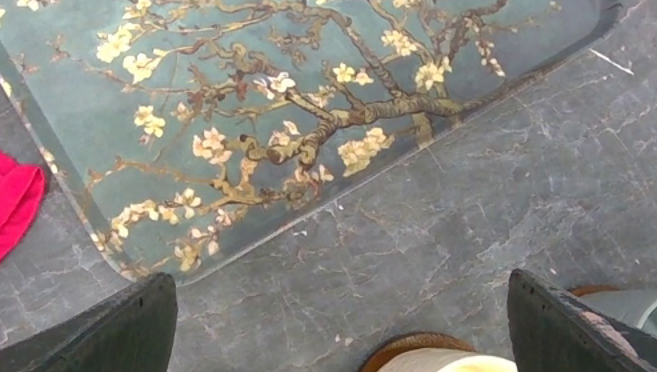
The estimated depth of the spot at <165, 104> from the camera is 39.6 cm.
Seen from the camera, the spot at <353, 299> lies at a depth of 39.0 cm.
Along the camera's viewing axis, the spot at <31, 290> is 35.9 cm out.
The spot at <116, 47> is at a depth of 40.0 cm.
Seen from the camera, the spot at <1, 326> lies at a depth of 35.1 cm.
